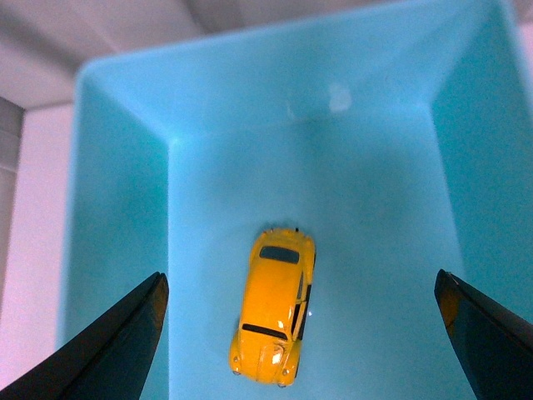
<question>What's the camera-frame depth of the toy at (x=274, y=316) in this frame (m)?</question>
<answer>0.197 m.</answer>
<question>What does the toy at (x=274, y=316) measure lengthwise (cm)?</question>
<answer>9.8 cm.</answer>
